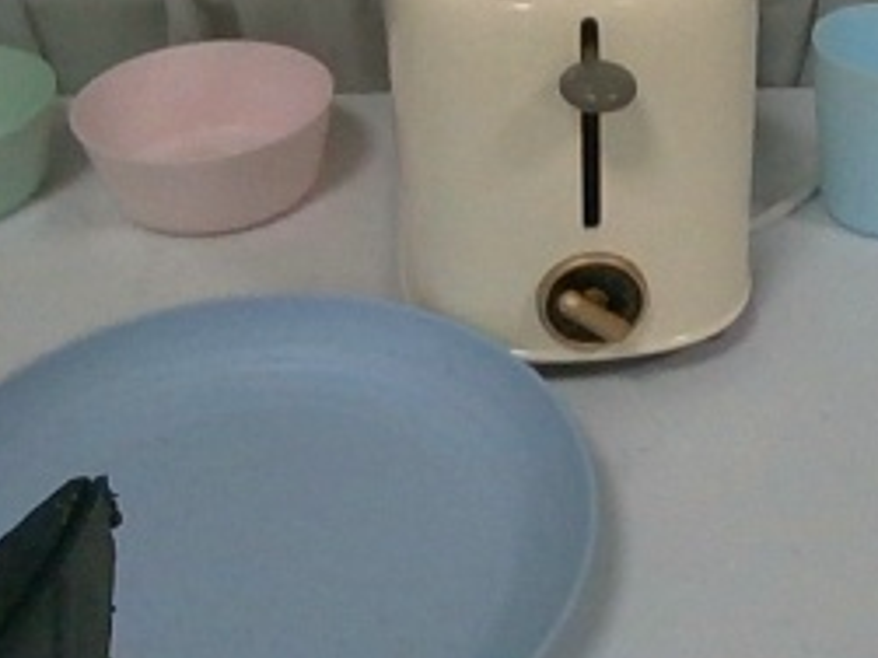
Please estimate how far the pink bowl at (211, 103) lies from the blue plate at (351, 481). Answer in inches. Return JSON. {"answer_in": 10.4}
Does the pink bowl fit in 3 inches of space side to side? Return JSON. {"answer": false}
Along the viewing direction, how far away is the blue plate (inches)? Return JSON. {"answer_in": 18.7}
